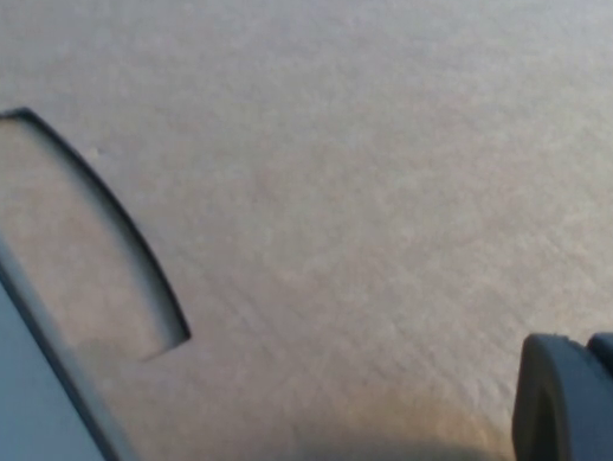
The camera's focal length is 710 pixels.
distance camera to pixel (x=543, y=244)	15.6cm.
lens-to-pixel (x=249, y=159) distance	15.2cm.
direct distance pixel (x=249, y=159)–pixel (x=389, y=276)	4.0cm.
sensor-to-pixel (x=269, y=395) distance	11.5cm.
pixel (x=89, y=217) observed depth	13.2cm.
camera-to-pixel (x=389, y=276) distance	13.9cm.
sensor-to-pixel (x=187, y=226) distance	13.5cm.
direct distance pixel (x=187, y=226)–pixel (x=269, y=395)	3.8cm.
